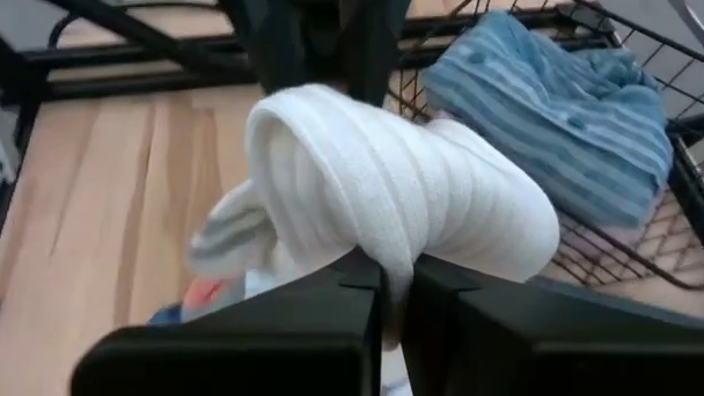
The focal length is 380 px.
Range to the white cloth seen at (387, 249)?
Approximately 9.0 centimeters.
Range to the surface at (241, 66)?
Approximately 45.6 centimeters.
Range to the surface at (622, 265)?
Approximately 37.4 centimeters.
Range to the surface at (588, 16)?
Approximately 50.8 centimeters.
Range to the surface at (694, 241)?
Approximately 38.9 centimeters.
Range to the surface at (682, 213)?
Approximately 40.4 centimeters.
